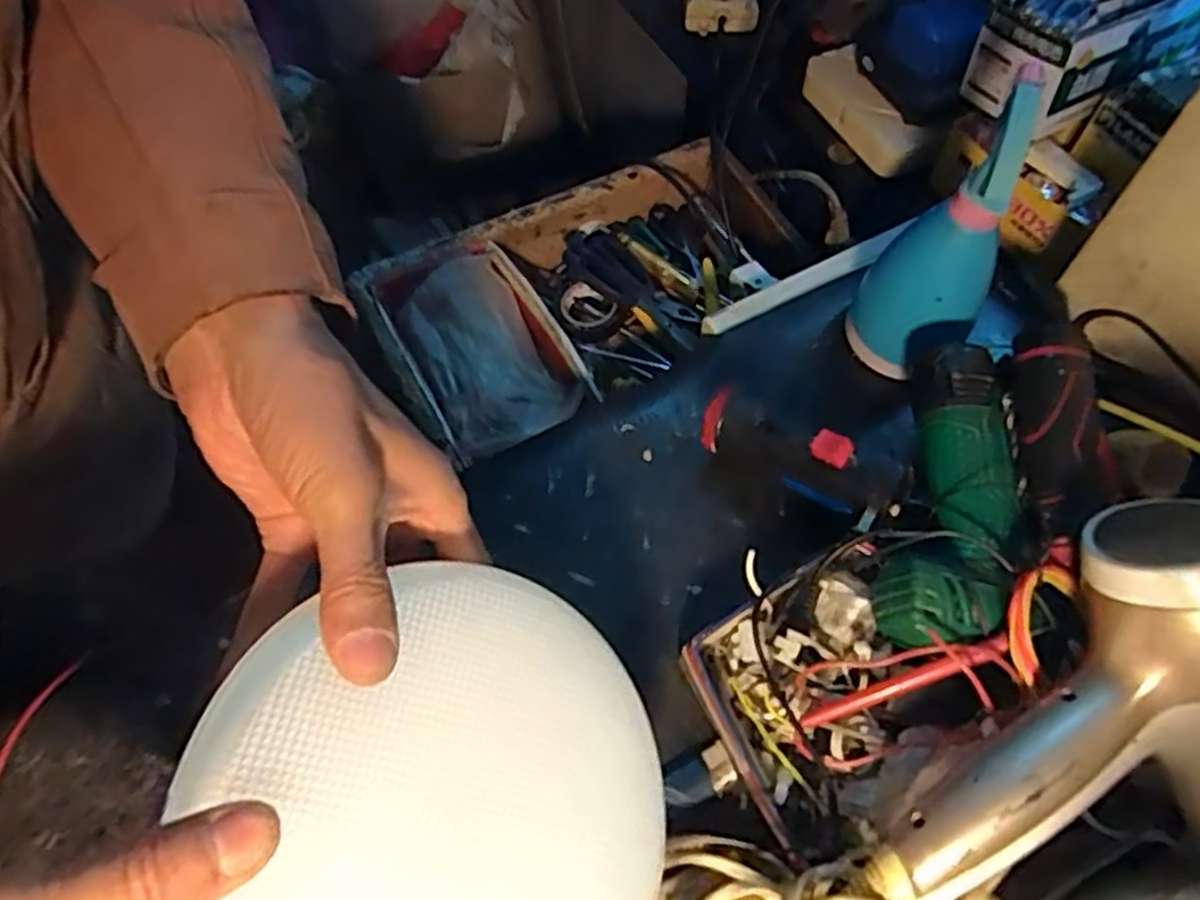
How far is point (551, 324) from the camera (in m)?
0.65
